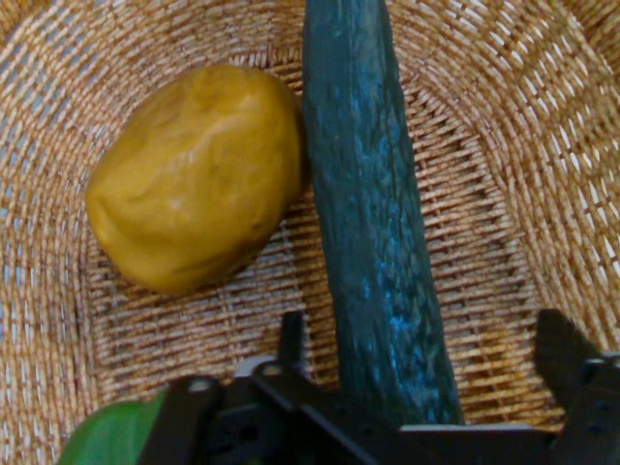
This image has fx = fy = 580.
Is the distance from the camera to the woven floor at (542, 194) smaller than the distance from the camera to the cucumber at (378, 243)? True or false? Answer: false
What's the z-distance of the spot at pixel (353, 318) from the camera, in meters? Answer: 0.184 meters
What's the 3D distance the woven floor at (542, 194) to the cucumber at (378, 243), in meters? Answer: 0.087 meters
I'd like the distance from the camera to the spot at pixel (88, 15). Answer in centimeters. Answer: 24.0 centimeters
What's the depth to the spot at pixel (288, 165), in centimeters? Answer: 20.4 centimeters
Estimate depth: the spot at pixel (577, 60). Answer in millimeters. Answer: 209 millimeters
